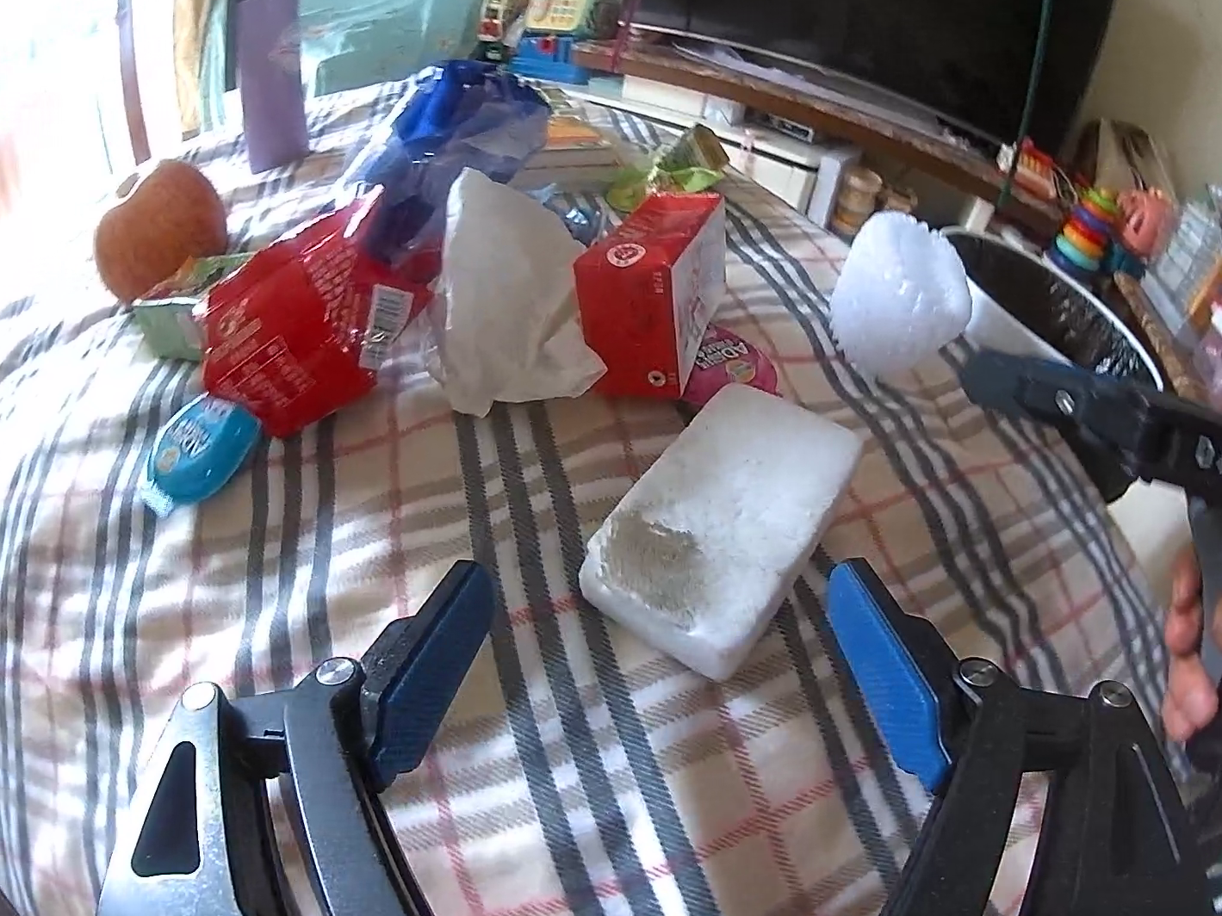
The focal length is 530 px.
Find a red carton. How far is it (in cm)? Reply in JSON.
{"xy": [649, 285], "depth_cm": 15.0}
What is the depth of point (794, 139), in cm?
113.0
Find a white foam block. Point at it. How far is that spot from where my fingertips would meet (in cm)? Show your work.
Where the fingertips would meet: pixel (654, 565), depth ≈ 13.1 cm
White foam block: pixel (703, 549), depth ≈ 12.7 cm
Forward = object depth - fingertip depth = 12.7 - 13.1 = -0.4 cm
Right of the fingertips ≈ 1.2 cm
Down from the fingertips ≈ -0.5 cm
Total distance = √(forward² + right² + down²) = √((-0.4)² + 1.2² + (-0.5)²) = 1.4 cm
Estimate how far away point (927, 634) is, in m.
0.078
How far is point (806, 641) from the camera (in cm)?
14.0
